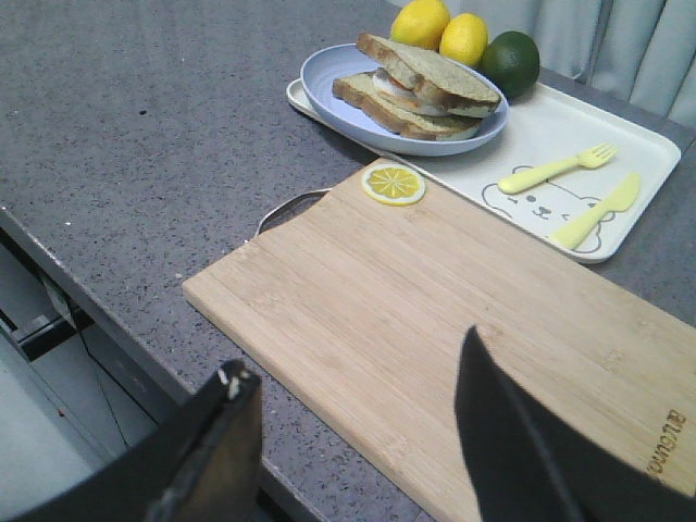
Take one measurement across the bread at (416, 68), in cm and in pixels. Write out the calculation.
True size ≈ 16.1 cm
Endpoints: (359, 38), (493, 110)
Size in the image = sqrt((493 - 359)^2 + (110 - 38)^2) = 152 px
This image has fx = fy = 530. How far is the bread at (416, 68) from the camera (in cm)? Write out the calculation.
Depth = focal length * true size / size in the image = 530 * 16.1 / 152 = 56.1 cm
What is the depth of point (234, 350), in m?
0.363
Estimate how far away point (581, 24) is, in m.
0.679
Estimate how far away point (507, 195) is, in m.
0.515
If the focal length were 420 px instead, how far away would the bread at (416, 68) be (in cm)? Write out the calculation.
Depth = focal length * true size / size in the image = 420 * 16.1 / 152 = 44.5 cm
